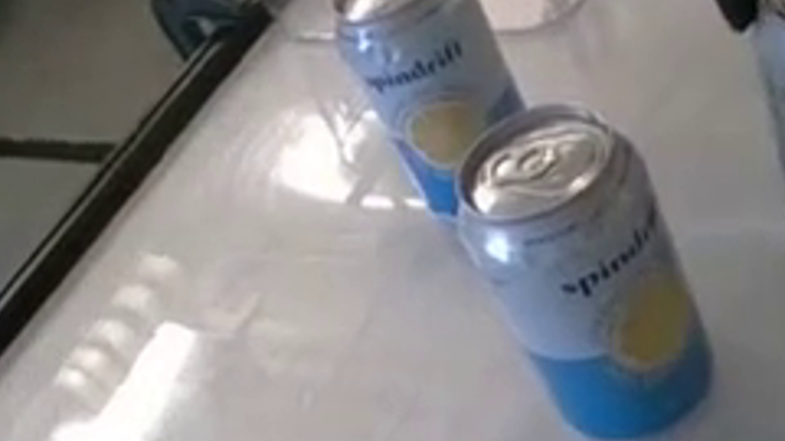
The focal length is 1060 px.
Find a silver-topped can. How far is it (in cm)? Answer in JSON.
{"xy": [423, 53], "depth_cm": 45.8}
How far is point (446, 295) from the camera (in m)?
0.51
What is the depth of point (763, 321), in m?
0.43
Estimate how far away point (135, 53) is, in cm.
286.5
